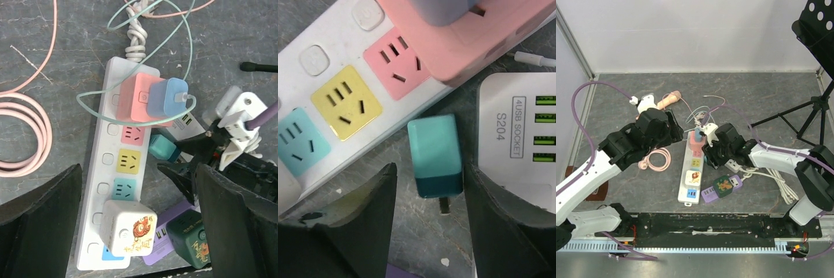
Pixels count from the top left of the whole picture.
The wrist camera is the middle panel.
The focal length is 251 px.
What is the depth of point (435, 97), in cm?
14.3
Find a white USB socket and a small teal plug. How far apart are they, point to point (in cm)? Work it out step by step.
White USB socket: at (525, 139), depth: about 13.7 cm
Small teal plug: at (434, 153), depth: about 13.6 cm
Difference in the image plane: about 5.0 cm
Depth difference = 13.7 - 13.6 = 0.1 cm
Straight-line distance = sqrt(difference in the image plane^2 + depth difference^2) = sqrt(5.0^2 + 0.1^2) = 5.0 cm
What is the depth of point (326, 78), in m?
0.147
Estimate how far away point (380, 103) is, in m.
0.145
